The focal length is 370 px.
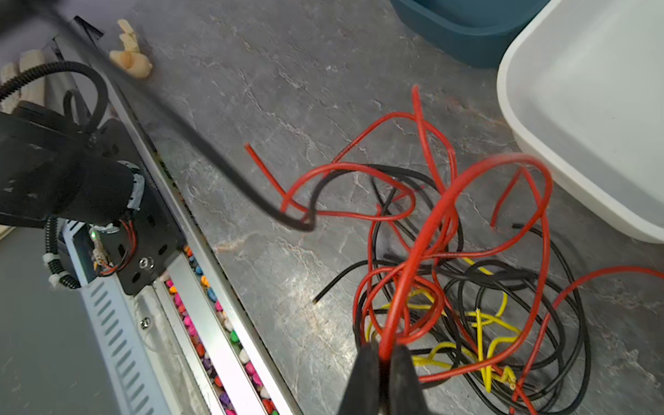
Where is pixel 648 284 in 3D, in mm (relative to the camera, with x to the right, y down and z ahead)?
(205, 47, 222)

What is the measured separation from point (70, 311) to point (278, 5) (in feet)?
1.218

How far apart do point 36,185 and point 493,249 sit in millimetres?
343

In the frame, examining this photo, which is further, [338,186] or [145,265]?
[145,265]

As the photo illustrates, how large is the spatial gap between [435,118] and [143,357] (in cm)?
32.9

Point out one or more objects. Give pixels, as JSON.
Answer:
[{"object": "red cable", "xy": [429, 238]}]

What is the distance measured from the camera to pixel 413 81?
322 millimetres

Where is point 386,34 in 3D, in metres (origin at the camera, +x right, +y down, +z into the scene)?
(0.055, -0.161, 0.345)

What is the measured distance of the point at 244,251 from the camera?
1.178 feet

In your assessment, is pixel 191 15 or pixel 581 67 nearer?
pixel 581 67

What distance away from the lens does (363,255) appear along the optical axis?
0.309 m

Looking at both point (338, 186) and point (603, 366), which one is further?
point (338, 186)

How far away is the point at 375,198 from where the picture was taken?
0.315m

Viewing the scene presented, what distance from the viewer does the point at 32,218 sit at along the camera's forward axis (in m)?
0.322

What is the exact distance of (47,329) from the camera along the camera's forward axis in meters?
0.434

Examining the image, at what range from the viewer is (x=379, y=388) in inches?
3.28

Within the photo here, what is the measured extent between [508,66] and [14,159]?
1.154ft

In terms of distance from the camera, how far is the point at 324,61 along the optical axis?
0.369 metres
